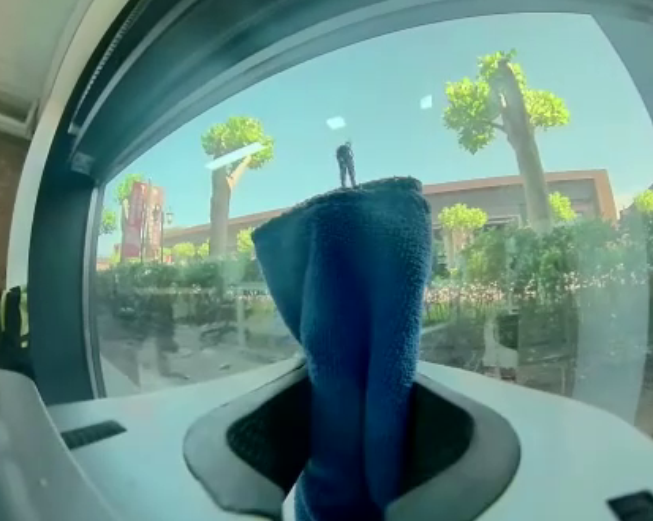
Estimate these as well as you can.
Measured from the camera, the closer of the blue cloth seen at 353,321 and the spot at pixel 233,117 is the blue cloth seen at 353,321.
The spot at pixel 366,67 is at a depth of 18 centimeters.
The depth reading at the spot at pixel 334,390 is 6 centimeters.
